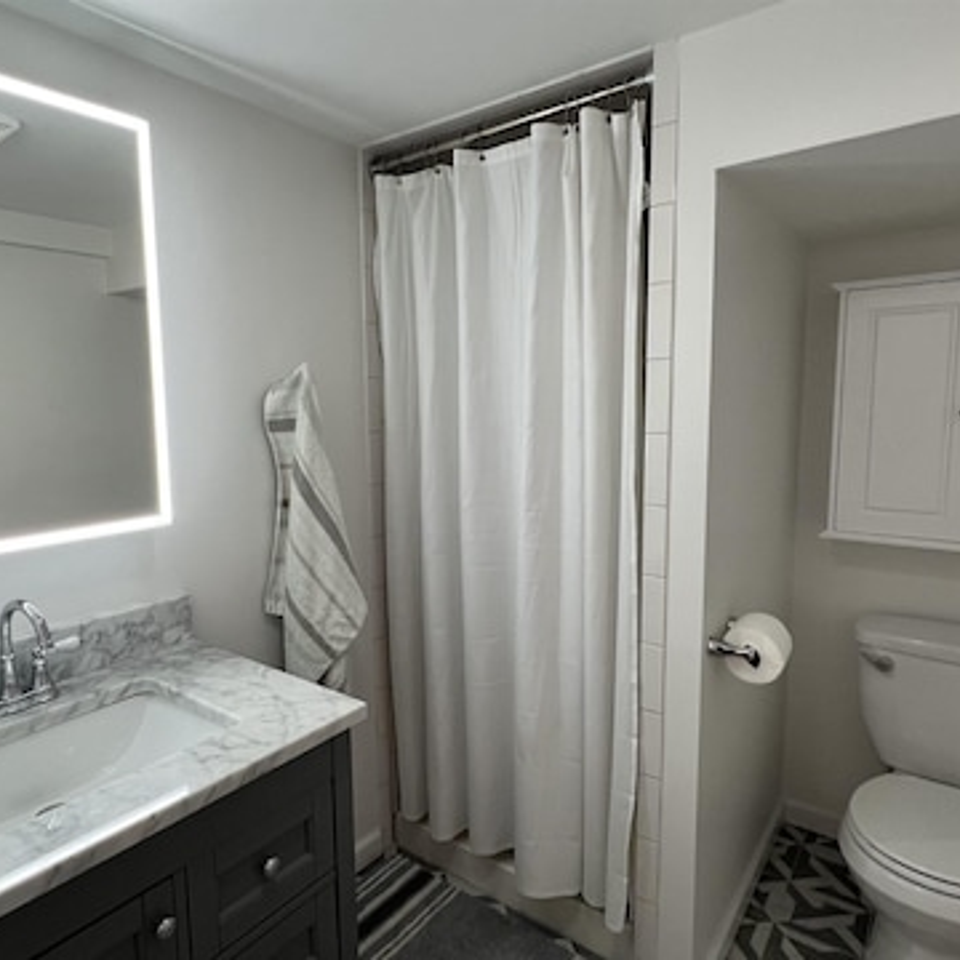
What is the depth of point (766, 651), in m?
1.581
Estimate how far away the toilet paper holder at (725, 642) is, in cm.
158.1
